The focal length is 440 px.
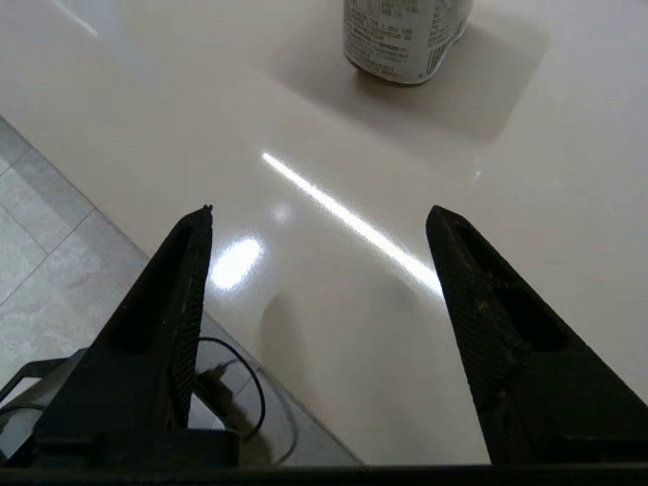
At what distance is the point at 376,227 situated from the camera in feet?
0.570

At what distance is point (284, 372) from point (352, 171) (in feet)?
0.277

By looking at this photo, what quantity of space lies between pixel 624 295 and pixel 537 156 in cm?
5.9

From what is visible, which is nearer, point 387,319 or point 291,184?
point 387,319

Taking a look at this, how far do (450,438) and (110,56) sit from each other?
22.7 cm

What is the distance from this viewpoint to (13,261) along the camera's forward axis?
1.166 metres

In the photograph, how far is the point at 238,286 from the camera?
0.170 meters

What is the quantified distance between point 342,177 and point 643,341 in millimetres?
114

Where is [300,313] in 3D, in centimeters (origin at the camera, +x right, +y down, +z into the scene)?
(-0.9, 2.5, 15.4)

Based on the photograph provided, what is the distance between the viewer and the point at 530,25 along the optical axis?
19.6 cm

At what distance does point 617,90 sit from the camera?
183mm

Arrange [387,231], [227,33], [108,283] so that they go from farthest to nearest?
[108,283], [227,33], [387,231]

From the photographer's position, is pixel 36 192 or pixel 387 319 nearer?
pixel 387 319

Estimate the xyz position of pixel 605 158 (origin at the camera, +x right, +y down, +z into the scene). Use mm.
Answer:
(105, -32, 174)

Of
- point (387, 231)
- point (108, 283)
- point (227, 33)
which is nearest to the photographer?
point (387, 231)

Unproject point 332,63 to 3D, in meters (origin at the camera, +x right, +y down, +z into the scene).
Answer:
(0.003, -0.081, 0.199)

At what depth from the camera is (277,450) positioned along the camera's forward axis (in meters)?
0.964

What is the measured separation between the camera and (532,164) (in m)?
0.174

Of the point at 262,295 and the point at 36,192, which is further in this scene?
the point at 36,192

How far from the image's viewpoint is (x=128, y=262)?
1.125m

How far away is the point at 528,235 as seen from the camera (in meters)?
0.157

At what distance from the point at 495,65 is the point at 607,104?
45 millimetres

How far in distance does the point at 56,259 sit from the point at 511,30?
1270 mm
